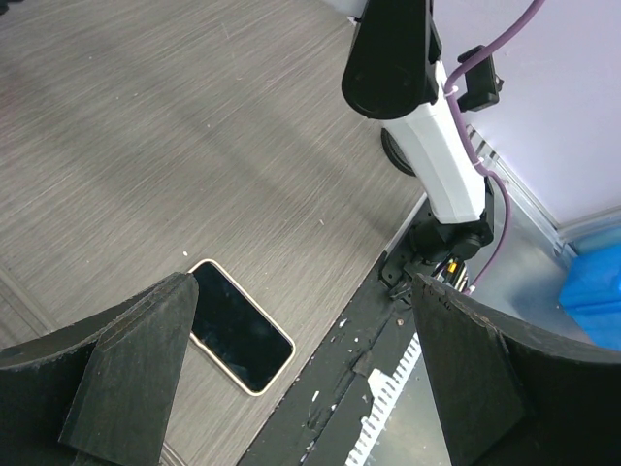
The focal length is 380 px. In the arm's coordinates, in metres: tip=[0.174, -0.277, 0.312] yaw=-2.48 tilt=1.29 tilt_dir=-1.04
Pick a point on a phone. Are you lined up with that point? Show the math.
Phone: pixel (234, 330)
Spot straight below the gripper: (184, 348)
Error right in the picture ≈ 0.049 m
Error up in the picture ≈ 0.021 m
Picture right, in the arm's axes = (cos(yaw), sin(yaw)) = (cos(-2.48), sin(-2.48)) = (-0.789, -0.614)
Picture up, in the arm's axes = (-sin(yaw), cos(yaw)) = (0.614, -0.789)
Move = error right × picture right + error up × picture up = 0.049 × (-0.789, -0.614) + 0.021 × (0.614, -0.789) = (-0.026, -0.047) m
Goal = tip + move = (0.174, -0.277) + (-0.026, -0.047) = (0.148, -0.324) m
Length of the move = √((-0.026)² + (-0.047)²) = 0.054 m
Lined up (within 0.02 m)? 0.054 ≥ 0.02, so no
